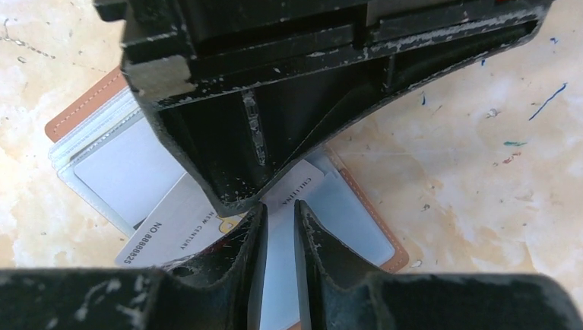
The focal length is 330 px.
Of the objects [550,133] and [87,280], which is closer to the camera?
[87,280]

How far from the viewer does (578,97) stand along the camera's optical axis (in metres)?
0.162

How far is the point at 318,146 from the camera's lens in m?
0.108

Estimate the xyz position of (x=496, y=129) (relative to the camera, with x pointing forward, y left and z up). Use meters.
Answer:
(0.163, -0.102, 0.018)

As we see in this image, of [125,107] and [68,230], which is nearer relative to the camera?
[125,107]

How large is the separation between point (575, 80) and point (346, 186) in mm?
126

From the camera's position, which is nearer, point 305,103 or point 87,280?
point 87,280

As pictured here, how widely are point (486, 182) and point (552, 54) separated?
0.069 metres

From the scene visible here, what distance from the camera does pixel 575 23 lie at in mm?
158

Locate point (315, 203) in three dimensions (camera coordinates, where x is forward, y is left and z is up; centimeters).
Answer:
(15.4, -1.1, -1.8)

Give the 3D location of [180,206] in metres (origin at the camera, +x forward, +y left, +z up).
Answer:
(0.144, 0.049, -0.018)

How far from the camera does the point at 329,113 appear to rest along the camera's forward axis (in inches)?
3.88

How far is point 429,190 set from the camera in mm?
166

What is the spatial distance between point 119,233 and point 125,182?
0.042 metres

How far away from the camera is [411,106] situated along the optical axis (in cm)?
16.1

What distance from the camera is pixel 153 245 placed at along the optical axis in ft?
0.472

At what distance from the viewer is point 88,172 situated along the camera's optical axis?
0.444 feet

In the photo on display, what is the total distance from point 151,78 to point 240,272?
0.045 m

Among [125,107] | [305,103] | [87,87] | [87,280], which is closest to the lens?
[87,280]

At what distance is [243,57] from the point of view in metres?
0.064

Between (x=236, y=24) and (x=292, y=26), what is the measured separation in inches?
0.48

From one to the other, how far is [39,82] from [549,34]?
249 mm

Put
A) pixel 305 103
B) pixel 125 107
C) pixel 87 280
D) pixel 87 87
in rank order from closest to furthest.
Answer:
1. pixel 87 280
2. pixel 305 103
3. pixel 125 107
4. pixel 87 87
